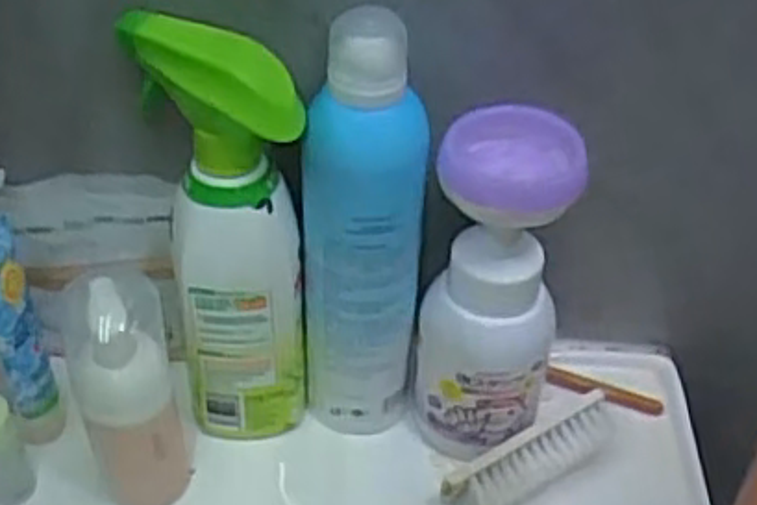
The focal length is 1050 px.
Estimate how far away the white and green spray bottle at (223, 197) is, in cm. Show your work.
Opposite edges: (199, 23), (280, 434)
True size ≈ 21.0 cm
Size in the image = √((280 − 199)² + (434 − 23)²) = 419 px
Distance = focal length × true size ÷ size in the image = 1050 × 21.0 ÷ 419 = 52.6 cm
